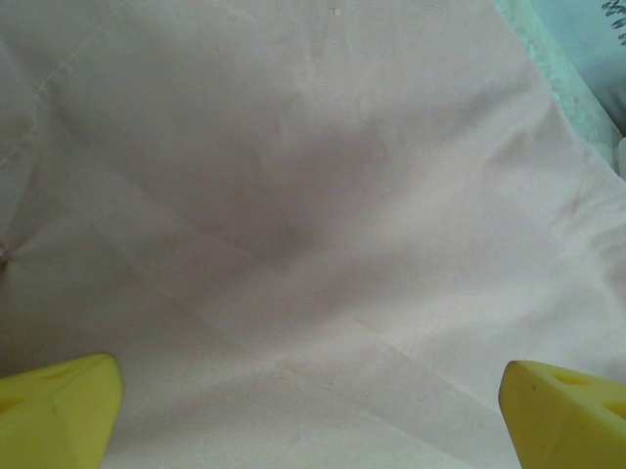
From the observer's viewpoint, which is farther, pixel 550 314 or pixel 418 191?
pixel 550 314

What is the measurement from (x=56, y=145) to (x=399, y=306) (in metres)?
0.146

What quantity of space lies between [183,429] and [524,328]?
0.725 feet

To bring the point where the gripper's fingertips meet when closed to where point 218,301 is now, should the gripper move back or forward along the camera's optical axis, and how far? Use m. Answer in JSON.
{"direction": "forward", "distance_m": 0.029}

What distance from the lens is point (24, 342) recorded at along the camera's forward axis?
0.297 feet

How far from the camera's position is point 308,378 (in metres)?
0.141

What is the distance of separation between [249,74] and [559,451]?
0.141 metres

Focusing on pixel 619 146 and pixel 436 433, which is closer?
pixel 436 433

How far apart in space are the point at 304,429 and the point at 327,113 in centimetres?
12.5

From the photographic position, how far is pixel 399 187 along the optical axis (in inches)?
7.48

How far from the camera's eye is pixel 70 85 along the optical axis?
0.104 meters

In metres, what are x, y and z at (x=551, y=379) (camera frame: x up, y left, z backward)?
(-0.029, -0.051, -0.079)

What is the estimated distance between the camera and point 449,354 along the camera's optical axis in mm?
199

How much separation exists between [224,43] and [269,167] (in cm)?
4.7

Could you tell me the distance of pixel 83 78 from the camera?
106 mm

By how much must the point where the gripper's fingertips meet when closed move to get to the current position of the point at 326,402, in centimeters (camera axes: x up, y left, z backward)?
(-2.8, -0.7, -5.1)

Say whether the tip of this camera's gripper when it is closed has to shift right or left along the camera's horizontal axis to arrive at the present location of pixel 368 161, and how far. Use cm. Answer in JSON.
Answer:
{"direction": "right", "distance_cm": 2.8}

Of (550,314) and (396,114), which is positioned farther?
(550,314)

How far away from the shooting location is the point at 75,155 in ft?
0.335

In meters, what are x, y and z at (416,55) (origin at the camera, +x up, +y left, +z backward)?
(0.101, -0.061, -0.212)

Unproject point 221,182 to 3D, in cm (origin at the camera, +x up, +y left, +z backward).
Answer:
(1.9, 2.8, -12.9)

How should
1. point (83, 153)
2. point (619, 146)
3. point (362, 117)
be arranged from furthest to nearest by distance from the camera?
point (619, 146) → point (362, 117) → point (83, 153)

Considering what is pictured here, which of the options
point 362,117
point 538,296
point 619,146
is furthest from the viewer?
point 619,146

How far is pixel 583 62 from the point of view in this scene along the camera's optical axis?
46.0 centimetres

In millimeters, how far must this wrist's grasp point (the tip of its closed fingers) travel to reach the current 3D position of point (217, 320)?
41

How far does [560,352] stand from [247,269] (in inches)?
9.80

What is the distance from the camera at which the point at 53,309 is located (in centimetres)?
9.5
